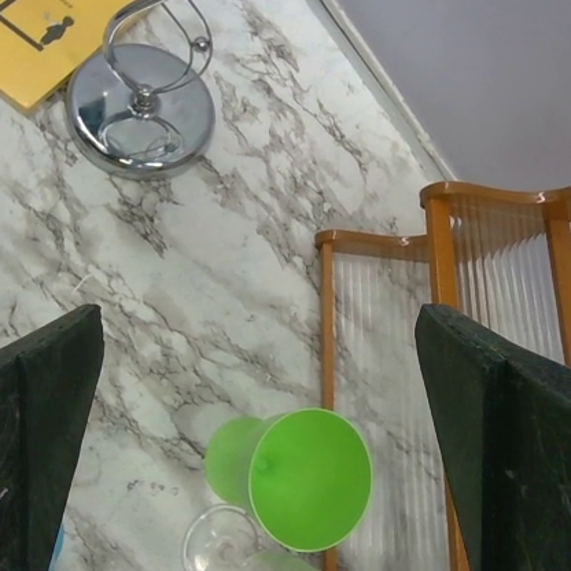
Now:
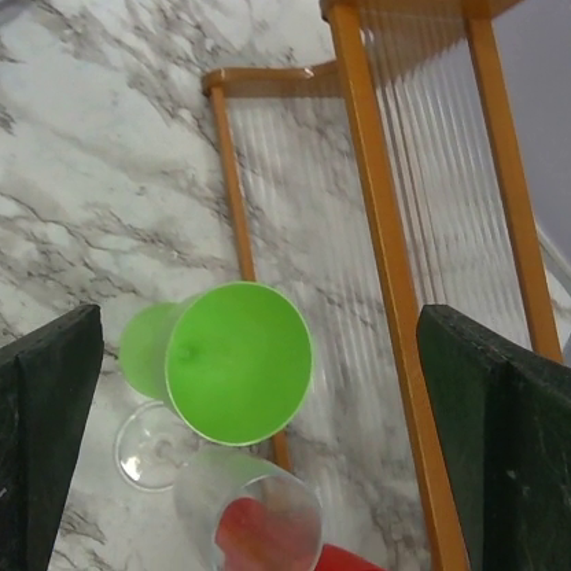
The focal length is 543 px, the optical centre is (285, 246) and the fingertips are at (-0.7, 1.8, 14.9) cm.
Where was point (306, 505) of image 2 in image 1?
out of view
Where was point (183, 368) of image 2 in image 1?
[260, 477]
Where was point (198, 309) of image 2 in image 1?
[280, 428]
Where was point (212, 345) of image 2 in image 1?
[287, 461]
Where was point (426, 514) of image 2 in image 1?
out of view
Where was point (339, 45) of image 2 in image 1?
[431, 227]
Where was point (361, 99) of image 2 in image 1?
[444, 271]
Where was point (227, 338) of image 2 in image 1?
[300, 458]
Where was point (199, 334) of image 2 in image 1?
[278, 450]
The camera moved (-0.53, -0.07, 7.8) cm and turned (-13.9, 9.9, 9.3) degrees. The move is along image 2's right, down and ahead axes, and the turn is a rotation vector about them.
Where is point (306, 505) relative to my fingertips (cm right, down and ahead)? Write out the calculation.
In image 1: out of view, so can't triangulate
Estimated depth ~ 26.1 cm
Right of the camera = (x - centre x) * depth / focal length = (306 - 285) * 26.1 / 543 = 1.0 cm
Down from the camera = (y - centre y) * depth / focal length = (505 - 246) * 26.1 / 543 = 12.4 cm
From the fingertips = (right, down, depth) - fingertips = (1.0, 12.4, 26.1) - (-0.7, 1.8, 14.9) = (1.7, 10.6, 11.2) cm
Is that point where the fingertips would close? no
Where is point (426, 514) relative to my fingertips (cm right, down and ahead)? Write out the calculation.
In image 1: out of view, so can't triangulate
Estimated depth ~ 33.3 cm
Right of the camera ~ 8.7 cm
Down from the camera ~ 16.6 cm
From the fingertips = (right, down, depth) - fingertips = (8.7, 16.6, 33.3) - (-0.7, 1.8, 14.9) = (9.4, 14.8, 18.4) cm
Is that point where the fingertips would close? no
